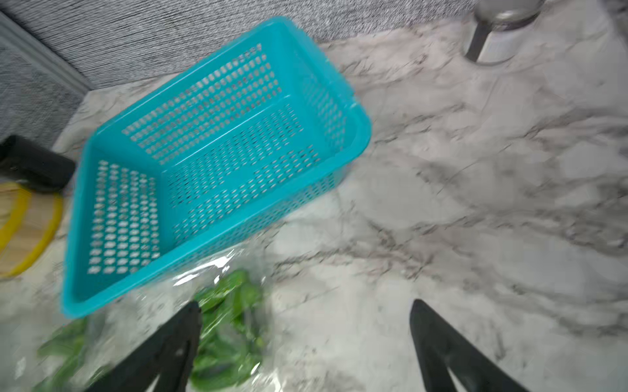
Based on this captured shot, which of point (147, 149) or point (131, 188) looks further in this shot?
point (147, 149)

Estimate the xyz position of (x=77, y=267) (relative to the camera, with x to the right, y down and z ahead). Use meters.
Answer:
(-0.244, 0.078, 0.235)

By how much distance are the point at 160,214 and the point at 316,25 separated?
1.371 feet

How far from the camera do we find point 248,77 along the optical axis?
1.156 feet

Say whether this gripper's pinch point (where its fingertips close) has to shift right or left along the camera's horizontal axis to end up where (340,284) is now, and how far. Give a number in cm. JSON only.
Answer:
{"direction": "right", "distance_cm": 4.0}

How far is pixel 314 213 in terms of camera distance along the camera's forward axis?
29.4 centimetres

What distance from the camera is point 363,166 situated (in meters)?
0.300

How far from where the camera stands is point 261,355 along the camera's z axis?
23.8cm

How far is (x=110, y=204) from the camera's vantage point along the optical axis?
30.2cm

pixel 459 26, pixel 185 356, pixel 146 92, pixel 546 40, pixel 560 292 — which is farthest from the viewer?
pixel 146 92

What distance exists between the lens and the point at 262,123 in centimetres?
39.3

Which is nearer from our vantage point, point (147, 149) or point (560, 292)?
point (560, 292)

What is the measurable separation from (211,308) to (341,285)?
14.9 centimetres

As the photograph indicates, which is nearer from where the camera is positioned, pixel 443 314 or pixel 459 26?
pixel 443 314

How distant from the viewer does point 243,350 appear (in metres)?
0.230

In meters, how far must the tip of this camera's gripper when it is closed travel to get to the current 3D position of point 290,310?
0.179

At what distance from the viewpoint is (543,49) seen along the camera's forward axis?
0.295 m

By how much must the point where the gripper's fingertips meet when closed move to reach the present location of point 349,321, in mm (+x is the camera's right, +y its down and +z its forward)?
(46, 80, 138)

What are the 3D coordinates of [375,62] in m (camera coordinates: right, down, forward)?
(0.120, -0.202, 0.373)

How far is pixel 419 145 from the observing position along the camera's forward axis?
290mm

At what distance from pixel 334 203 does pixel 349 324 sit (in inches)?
5.12

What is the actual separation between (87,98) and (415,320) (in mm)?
895

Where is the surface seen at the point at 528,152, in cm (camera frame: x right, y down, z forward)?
(25.6, -4.0, 25.1)

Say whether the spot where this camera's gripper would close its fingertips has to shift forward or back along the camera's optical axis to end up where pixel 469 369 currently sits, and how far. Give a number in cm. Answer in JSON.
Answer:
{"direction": "back", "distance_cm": 3.0}

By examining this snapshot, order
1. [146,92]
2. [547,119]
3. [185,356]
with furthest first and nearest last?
[146,92] → [547,119] → [185,356]

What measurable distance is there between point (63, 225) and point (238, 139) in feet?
1.294
